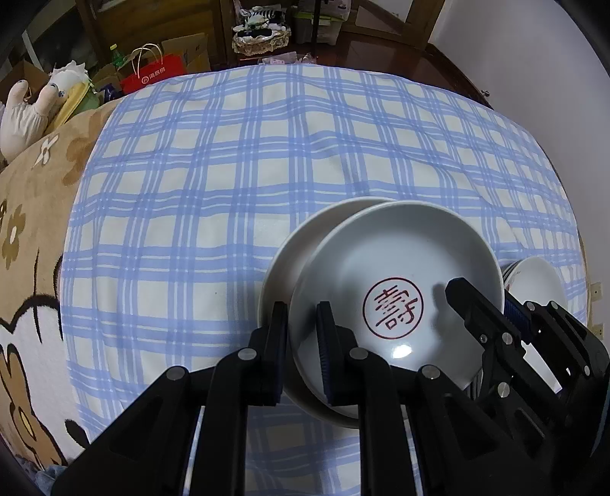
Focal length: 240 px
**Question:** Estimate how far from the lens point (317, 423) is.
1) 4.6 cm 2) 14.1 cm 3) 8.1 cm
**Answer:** 2)

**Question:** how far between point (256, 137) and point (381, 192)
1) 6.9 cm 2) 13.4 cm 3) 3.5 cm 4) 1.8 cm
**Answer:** 2)

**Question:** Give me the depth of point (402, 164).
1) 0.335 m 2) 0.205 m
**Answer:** 2)

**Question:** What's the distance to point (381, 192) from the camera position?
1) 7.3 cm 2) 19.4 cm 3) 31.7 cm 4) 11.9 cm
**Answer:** 2)

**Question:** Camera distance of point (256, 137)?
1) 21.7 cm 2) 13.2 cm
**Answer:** 1)

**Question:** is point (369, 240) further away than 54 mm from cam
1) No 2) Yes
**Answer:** 2)

